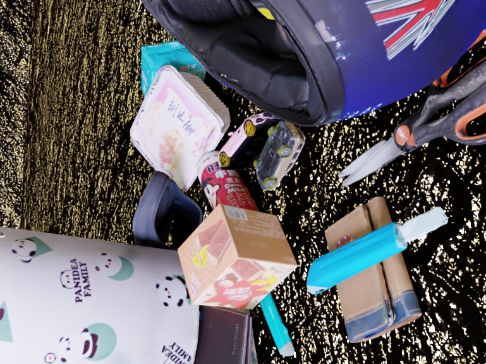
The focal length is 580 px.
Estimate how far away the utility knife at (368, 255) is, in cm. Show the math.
Edges: (306, 282), (444, 211)
Actual size parallel to the image plane ≈ 13.6 cm
Apparent size = sqrt((444 - 306)^2 + (282 - 211)^2) = 155 px
Distance from the camera = focal length * actual size / apparent size = 580 * 13.6 / 155 = 50.9 cm
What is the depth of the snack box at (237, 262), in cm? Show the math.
Edges: (178, 257), (294, 257)
Actual size parallel to the image plane ≈ 13.7 cm
Apparent size = 294 - 178 = 116 px
Distance from the camera = focal length * actual size / apparent size = 580 * 13.7 / 116 = 68.5 cm
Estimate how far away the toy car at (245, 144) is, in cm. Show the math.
Edges: (263, 112), (229, 169)
Actual size parallel to the image plane ≈ 8.5 cm
Apparent size = sqrt((263 - 229)^2 + (169 - 112)^2) = 66 px
Distance from the camera = focal length * actual size / apparent size = 580 * 8.5 / 66 = 74.7 cm
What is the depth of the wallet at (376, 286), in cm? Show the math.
Edges: (349, 214), (387, 333)
Actual size parallel to the image plane ≈ 11.8 cm
Apparent size = sqrt((387 - 349)^2 + (333 - 214)^2) = 125 px
Distance from the camera = focal length * actual size / apparent size = 580 * 11.8 / 125 = 54.8 cm
